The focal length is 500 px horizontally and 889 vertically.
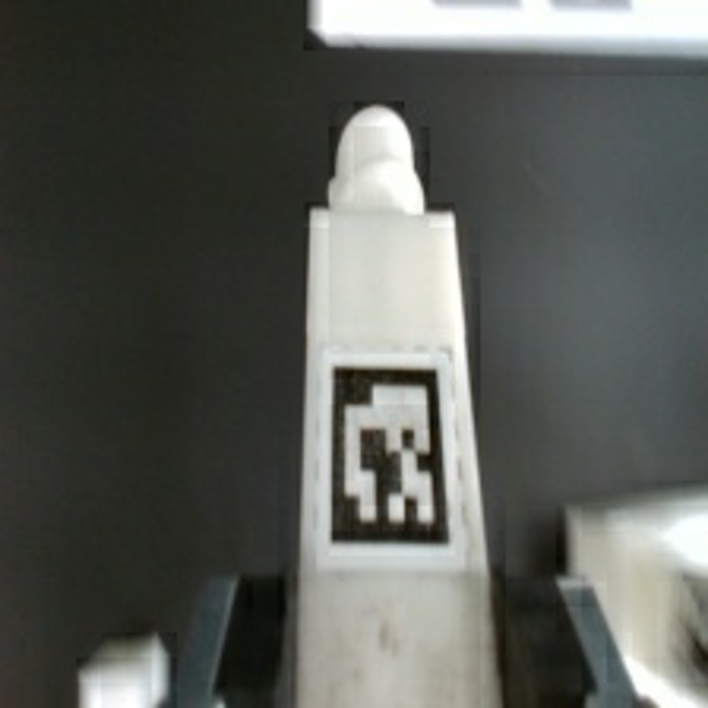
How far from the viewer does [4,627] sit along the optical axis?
220mm
